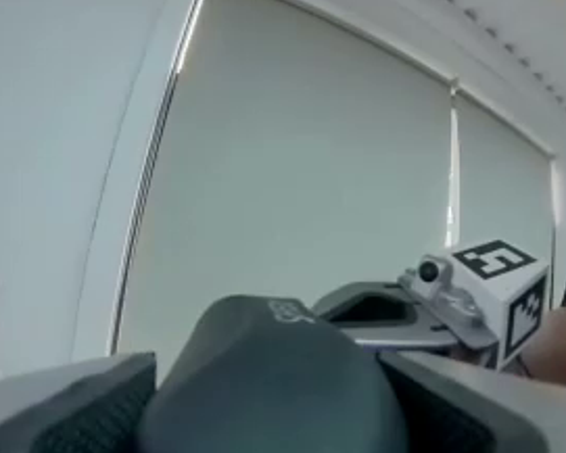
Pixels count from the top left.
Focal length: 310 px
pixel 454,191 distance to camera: 68.3 in
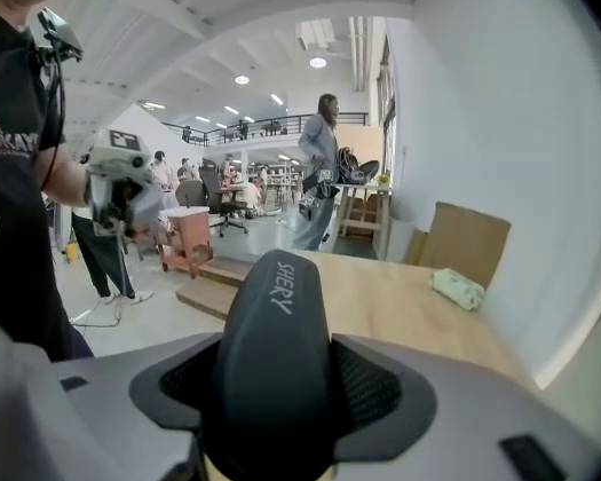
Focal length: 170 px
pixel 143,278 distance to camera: 59.4 in
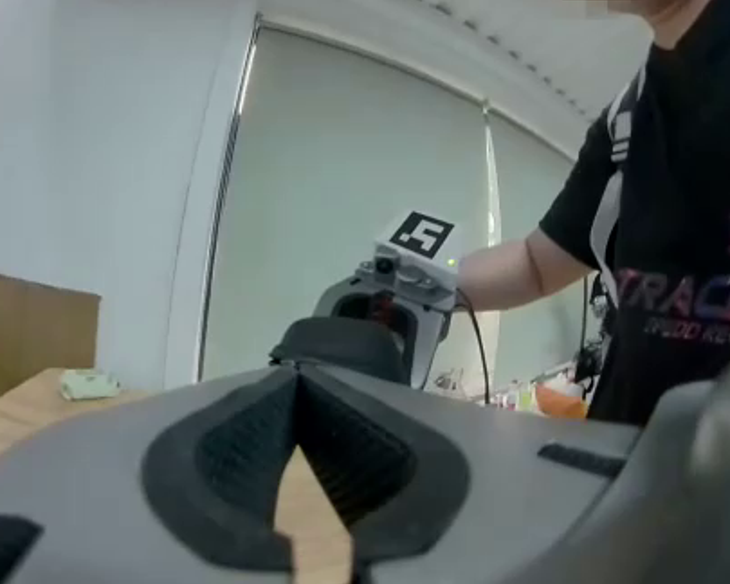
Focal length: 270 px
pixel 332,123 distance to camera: 45.9 in
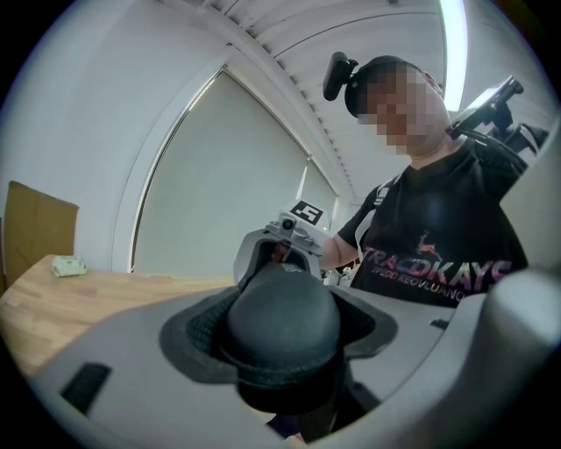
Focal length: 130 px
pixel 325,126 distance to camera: 64.6 in
